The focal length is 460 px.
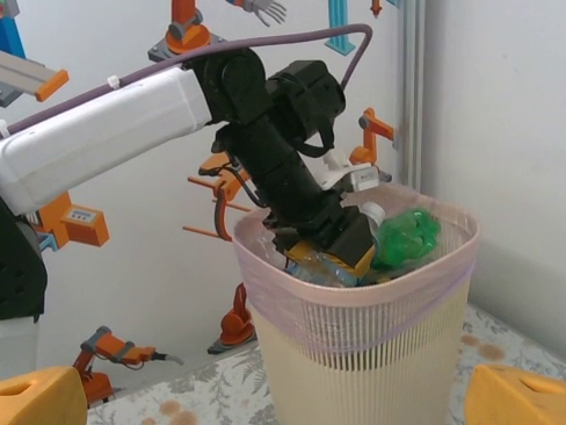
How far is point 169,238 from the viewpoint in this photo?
764 mm

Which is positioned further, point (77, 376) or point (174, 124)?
point (174, 124)

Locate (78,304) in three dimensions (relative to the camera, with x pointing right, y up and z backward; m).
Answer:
(-0.331, -0.149, -0.725)

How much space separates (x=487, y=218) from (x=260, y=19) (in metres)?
0.535

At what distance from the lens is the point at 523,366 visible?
0.705 meters

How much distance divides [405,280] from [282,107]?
0.202m

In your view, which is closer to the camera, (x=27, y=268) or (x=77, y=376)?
(x=77, y=376)

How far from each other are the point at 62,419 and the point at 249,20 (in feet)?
2.339

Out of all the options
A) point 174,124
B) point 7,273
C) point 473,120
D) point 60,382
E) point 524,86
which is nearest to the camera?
point 60,382

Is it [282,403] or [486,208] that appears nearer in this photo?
[282,403]

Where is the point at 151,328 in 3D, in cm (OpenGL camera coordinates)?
(-23.3, -20.4, -79.7)

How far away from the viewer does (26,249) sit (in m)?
0.335

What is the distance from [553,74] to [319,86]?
429mm

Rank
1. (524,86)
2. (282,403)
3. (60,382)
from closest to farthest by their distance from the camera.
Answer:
(60,382) → (282,403) → (524,86)

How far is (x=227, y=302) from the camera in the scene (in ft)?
2.795

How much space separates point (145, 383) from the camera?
0.825 metres

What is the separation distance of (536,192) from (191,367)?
673mm

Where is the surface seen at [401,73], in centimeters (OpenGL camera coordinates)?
(22.0, 25.7, -85.7)

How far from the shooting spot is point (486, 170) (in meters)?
0.828

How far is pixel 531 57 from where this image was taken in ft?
2.314

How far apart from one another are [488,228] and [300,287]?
1.836 feet

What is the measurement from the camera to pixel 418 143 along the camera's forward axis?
0.904 meters

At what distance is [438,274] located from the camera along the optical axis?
17.33 inches
